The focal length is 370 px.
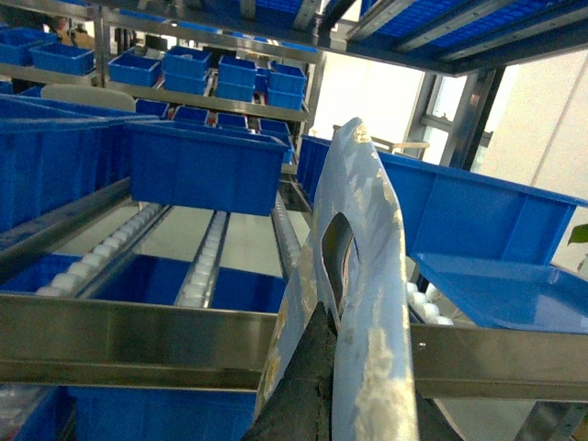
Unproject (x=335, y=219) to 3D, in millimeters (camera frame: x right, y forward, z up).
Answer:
(8, 91, 2)

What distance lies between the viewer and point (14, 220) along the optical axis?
1.612ft

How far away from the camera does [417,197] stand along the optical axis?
0.571 metres

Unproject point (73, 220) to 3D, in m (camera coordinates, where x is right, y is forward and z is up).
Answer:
(-0.368, 0.582, 0.013)

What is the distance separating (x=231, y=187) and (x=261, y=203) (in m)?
0.072

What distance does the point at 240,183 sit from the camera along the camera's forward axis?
2.533 ft

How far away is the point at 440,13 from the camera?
0.817m

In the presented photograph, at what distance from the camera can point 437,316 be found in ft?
1.513

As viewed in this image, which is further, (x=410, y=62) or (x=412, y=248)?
(x=410, y=62)

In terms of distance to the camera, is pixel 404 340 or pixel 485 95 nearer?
pixel 404 340

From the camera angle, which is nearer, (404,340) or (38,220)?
(404,340)

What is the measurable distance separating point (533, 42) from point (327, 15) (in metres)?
0.478

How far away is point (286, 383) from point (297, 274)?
57 millimetres

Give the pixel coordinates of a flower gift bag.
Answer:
[362, 304]

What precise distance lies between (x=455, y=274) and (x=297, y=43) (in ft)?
2.563

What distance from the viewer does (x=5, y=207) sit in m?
0.471

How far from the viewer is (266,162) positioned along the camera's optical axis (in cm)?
76.8

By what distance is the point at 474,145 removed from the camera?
1093mm
